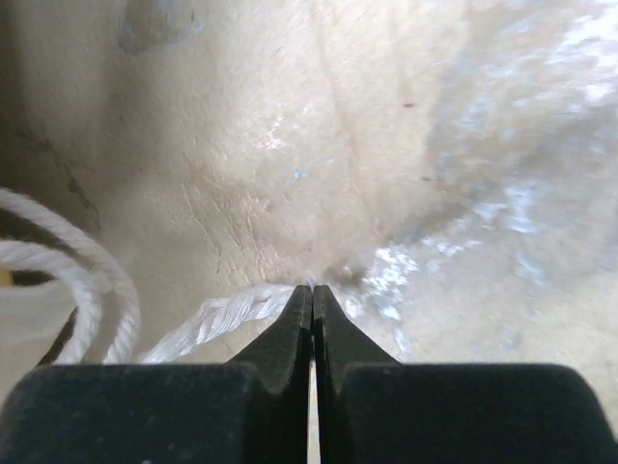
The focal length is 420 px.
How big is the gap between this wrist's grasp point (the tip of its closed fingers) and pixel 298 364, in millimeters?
61

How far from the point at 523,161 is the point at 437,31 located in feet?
0.159

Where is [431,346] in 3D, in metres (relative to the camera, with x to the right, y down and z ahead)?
(0.051, 0.048, 0.174)

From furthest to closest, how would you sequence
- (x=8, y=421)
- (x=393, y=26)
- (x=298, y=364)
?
(x=393, y=26), (x=298, y=364), (x=8, y=421)

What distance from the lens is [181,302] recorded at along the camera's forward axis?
0.639ft

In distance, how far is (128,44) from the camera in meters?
0.144

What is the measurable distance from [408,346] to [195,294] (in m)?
0.097

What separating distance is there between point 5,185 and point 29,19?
0.075m

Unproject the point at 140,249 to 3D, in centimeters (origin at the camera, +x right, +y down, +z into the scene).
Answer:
(-7.4, 0.8, 18.6)

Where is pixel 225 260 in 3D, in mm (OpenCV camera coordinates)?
(-35, 12, 177)

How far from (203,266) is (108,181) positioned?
0.169 ft

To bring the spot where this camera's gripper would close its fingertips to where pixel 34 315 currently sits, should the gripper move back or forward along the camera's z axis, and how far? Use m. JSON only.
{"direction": "back", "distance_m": 0.029}

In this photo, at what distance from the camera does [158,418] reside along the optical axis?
1.28 inches

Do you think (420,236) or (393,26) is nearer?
(393,26)

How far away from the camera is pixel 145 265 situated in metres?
0.189

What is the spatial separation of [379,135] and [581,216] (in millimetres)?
71

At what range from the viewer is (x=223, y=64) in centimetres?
14.0

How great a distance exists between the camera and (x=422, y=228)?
15.0 cm

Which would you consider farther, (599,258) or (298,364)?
(599,258)

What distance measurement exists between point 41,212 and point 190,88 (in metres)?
0.070

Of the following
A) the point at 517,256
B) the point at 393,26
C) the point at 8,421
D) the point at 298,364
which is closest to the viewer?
the point at 8,421

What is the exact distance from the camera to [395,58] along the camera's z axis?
0.127 meters

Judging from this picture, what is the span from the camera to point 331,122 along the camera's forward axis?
140 millimetres

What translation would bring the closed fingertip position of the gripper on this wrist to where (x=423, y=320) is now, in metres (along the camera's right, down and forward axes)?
(0.045, 0.008, 0.021)

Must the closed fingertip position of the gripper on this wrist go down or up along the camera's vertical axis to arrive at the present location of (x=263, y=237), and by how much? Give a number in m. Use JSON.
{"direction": "up", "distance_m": 0.026}

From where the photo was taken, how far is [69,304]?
0.430ft
